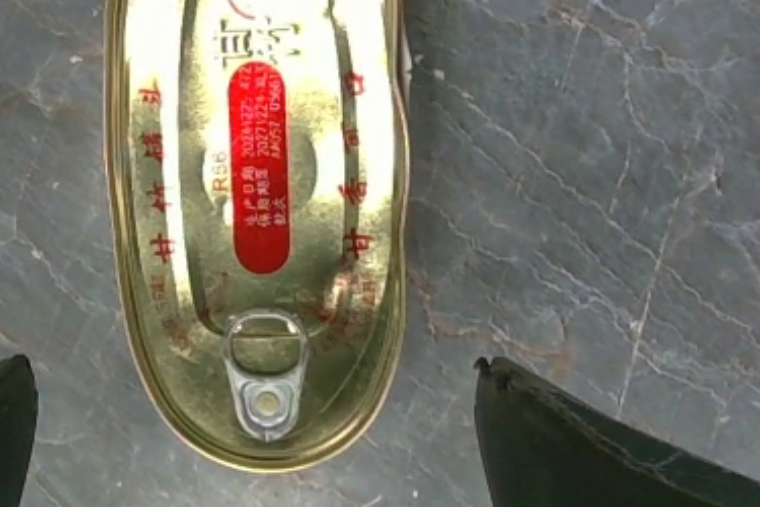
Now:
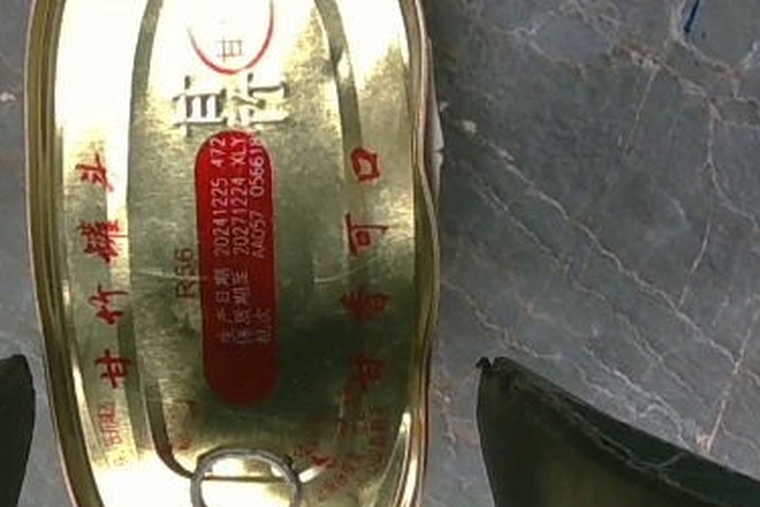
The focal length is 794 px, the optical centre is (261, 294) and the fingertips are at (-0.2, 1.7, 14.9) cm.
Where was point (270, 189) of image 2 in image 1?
[284, 105]
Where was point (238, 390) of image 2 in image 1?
[260, 262]
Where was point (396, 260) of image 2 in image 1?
[379, 156]
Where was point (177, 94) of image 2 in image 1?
[215, 35]
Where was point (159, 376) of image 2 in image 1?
[199, 253]
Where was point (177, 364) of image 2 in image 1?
[214, 243]
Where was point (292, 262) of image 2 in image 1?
[301, 160]
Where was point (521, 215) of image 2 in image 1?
[482, 144]
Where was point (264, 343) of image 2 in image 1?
[280, 224]
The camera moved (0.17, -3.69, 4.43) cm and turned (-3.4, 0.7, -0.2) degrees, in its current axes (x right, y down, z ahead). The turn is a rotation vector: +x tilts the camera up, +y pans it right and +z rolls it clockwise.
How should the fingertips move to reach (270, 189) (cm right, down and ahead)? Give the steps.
In image 1: (284, 105)
Lens distortion: small
With the camera's turn undone = (284, 105) rotated by (3.4, -0.7, 0.2) degrees = (275, 55)
Parallax in y = 55 − 189 = -134 px
Pixels from centre = 55 − 294 = -239 px
Depth = (focal length × move down − pixels from centre × move ahead) / parallax = (794 × (-3.69) − (-239) × 4.43) / (-134) = (-2929.86 − (-1058.77)) / (-134) = -1871.09 / (-134) = 14.0 cm
Right of the camera = (x − centre x) × depth / focal length = (270 − 261) × 14.0 / 794 = 0.2 cm
Down from the camera = (y − centre y) × depth / focal length = (189 − 294) × 14.0 / 794 = -1.9 cm
From the fingertips = (right, down, depth) − fingertips = (0.2, -1.9, 14.0) − (-0.2, 1.7, 14.9) = (0.4, -3.6, -0.9) cm
Between the fingers? no
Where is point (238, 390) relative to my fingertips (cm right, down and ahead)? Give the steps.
In image 1: (260, 262)
Lens distortion: small
With the camera's turn undone = (260, 262) rotated by (3.4, -0.7, 0.2) degrees = (250, 215)
Parallax in y = 215 − 390 = -175 px
Pixels from centre = 215 − 294 = -79 px
Depth = (focal length × move down − pixels from centre × move ahead) / parallax = (794 × (-3.69) − (-79) × 4.43) / (-175) = (-2929.86 − (-349.97)) / (-175) = -2579.89 / (-175) = 14.7 cm
Right of the camera = (x − centre x) × depth / focal length = (238 − 261) × 14.7 / 794 = -0.4 cm
Down from the camera = (y − centre y) × depth / focal length = (390 − 294) × 14.7 / 794 = 1.8 cm
From the fingertips = (right, down, depth) − fingertips = (-0.4, 1.8, 14.7) − (-0.2, 1.7, 14.9) = (-0.2, 0.1, -0.2) cm
Between the fingers? yes
